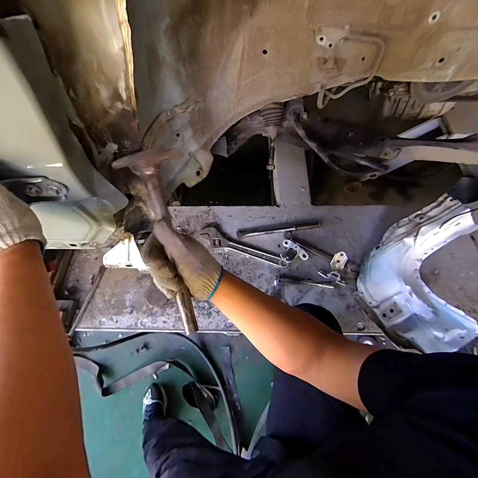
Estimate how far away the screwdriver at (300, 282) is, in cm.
85.5
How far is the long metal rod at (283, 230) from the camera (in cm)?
94.6
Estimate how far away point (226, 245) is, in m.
0.900
